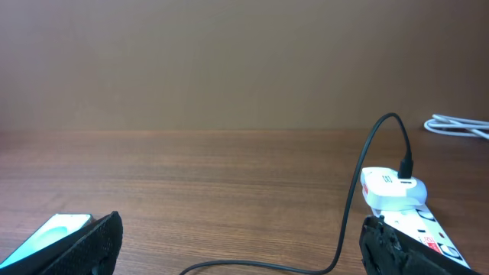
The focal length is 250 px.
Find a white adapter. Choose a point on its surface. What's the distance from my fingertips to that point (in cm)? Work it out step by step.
Where the fingertips would meet: pixel (241, 227), depth ≈ 9.5 cm
White adapter: pixel (393, 194), depth ≈ 30.1 cm
Ahead = object depth − fingertip depth = 30.1 − 9.5 = 20.6 cm
Right of the fingertips ≈ 18.5 cm
Down from the fingertips ≈ 3.6 cm
Straight-line distance = √(ahead² + right² + down²) = √(20.6² + 18.5² + 3.6²) = 27.9 cm
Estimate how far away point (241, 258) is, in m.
0.29
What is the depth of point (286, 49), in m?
0.55
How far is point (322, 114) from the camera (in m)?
0.60
